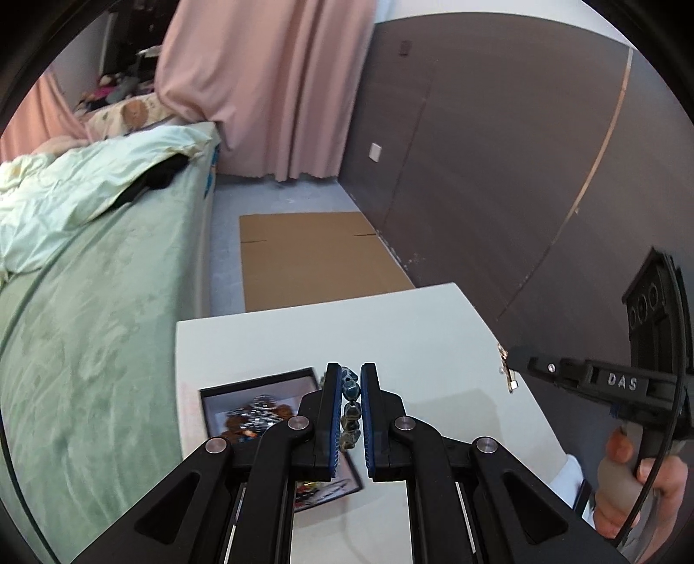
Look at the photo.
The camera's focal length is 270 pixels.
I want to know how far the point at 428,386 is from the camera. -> 30.3cm
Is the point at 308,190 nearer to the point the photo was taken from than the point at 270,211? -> no
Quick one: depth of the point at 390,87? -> 99.9cm
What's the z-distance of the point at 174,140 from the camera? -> 51.4cm
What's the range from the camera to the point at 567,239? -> 48.5cm
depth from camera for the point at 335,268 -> 110.0cm
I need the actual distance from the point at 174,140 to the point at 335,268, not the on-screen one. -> 78.2cm
